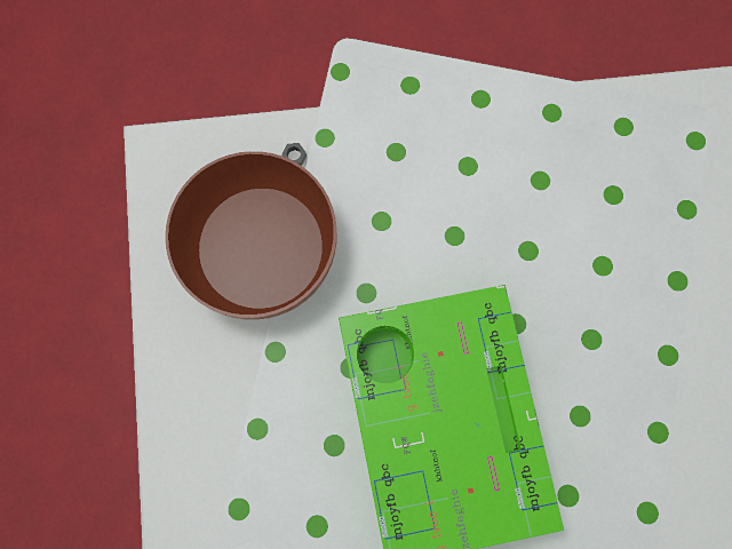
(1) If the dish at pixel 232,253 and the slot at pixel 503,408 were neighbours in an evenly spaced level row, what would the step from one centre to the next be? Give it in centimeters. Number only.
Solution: 16.5
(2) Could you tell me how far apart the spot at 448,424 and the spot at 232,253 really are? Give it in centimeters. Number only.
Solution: 15.9
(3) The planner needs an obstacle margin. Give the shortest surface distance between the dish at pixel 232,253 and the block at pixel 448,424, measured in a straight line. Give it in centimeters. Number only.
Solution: 1.9
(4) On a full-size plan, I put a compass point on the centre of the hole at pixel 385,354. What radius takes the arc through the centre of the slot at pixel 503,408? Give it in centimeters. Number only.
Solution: 6.9
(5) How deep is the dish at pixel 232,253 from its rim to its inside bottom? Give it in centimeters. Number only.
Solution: 3.6
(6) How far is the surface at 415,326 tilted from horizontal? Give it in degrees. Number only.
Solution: 0
